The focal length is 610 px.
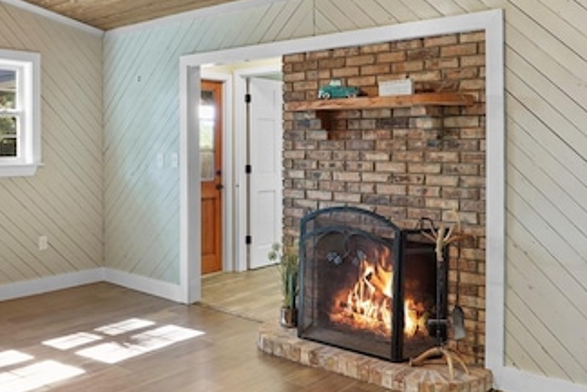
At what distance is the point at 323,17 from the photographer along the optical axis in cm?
421

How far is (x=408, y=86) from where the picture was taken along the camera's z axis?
374 centimetres

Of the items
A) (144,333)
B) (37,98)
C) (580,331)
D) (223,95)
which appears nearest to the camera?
(580,331)

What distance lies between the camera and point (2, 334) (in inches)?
166

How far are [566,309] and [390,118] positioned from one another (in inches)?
57.1

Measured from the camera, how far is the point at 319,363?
3.87m

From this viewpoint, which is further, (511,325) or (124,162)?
(124,162)

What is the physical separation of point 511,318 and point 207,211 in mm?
3474

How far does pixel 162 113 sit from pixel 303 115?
4.99 ft

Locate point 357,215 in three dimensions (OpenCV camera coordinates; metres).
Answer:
(0.40, 0.11, 4.07)

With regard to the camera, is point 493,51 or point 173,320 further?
point 173,320

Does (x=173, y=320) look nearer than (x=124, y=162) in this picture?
Yes

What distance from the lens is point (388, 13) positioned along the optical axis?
390 centimetres

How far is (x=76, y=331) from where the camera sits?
172 inches

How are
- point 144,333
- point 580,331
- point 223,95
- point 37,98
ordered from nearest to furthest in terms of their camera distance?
point 580,331 → point 144,333 → point 37,98 → point 223,95

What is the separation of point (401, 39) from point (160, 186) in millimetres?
2595

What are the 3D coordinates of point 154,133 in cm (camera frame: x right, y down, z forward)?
(-128, -58, 541)

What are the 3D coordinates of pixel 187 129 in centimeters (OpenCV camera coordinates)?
(-93, -58, 519)

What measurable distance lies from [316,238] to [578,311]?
1520mm

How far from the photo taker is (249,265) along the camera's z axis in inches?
264

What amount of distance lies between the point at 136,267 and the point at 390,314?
281 centimetres

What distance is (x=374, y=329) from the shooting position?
3848mm

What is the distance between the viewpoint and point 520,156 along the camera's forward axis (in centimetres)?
356
